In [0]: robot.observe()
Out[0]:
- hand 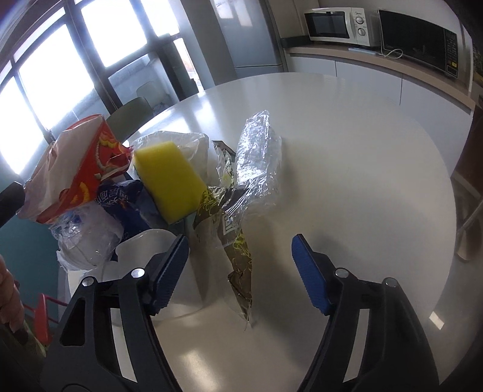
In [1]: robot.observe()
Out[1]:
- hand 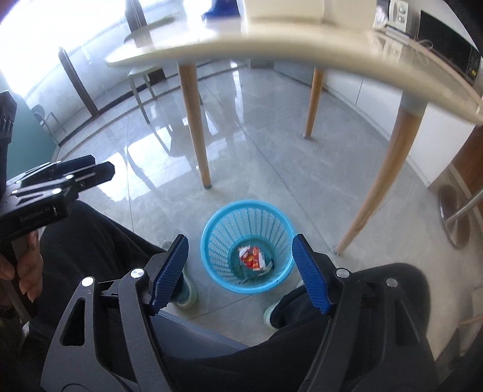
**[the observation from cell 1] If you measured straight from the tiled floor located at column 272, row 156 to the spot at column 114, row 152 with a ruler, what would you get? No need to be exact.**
It's about 1170 mm.

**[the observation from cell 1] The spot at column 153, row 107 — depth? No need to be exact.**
I'd say 1428 mm.

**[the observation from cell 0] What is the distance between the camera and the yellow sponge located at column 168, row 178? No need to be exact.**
Depth: 187 mm.

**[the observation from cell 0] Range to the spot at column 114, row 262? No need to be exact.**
120 mm or so.

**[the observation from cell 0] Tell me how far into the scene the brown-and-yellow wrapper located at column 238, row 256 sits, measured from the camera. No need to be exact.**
It's about 129 mm away.

